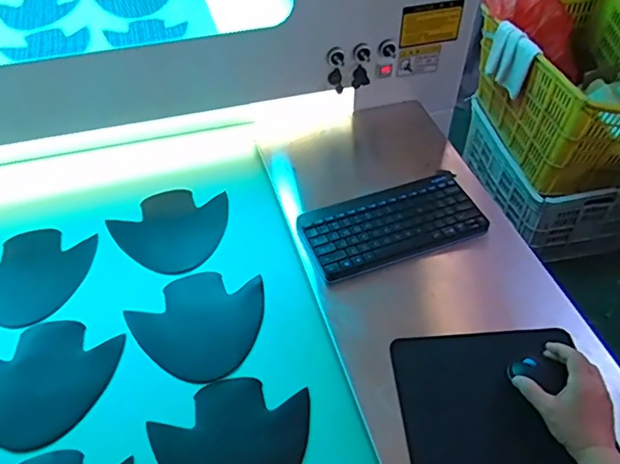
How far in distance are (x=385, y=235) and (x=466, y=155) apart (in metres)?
1.420

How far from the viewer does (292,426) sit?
0.683m

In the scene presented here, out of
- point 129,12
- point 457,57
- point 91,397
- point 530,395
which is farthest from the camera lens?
point 129,12

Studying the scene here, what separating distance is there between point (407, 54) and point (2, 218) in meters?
0.782

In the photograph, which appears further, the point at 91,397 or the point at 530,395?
the point at 91,397

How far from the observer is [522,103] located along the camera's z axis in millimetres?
1730

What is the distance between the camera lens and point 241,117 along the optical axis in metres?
1.107

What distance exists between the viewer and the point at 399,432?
25.56 inches

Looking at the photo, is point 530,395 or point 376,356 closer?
point 530,395

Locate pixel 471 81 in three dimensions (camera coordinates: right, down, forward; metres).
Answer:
(0.678, -0.629, 2.310)

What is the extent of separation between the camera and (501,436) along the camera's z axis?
0.634 metres

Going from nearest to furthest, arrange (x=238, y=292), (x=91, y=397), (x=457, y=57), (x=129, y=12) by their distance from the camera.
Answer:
(x=91, y=397), (x=238, y=292), (x=457, y=57), (x=129, y=12)

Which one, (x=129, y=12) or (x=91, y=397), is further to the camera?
(x=129, y=12)

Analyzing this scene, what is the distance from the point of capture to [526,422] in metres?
0.639

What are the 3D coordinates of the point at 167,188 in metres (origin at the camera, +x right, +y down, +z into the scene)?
(-0.255, -0.076, 0.986)

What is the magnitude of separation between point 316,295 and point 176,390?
233mm

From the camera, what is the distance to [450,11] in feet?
3.307

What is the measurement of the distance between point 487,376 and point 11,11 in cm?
151.0

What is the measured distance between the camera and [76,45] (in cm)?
134.7

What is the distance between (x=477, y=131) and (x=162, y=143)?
1305 mm

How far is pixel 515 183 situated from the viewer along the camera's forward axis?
1781mm

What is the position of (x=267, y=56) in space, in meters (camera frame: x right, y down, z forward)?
(-0.082, -0.339, 1.080)

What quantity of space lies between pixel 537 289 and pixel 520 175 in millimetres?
1032
